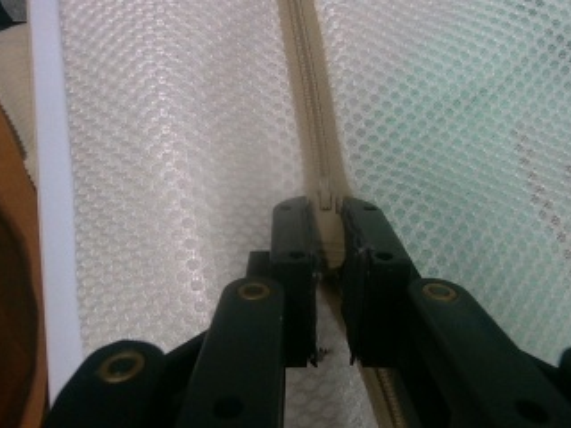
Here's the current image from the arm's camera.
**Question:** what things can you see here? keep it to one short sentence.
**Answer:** a black gripper, a beige zipper, and white mesh fabric with a pale strip along its left edge.

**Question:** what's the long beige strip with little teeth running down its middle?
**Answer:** a zipper

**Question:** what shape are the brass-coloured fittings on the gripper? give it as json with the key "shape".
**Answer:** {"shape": "round"}

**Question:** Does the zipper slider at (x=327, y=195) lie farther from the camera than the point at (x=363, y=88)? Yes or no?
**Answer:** no

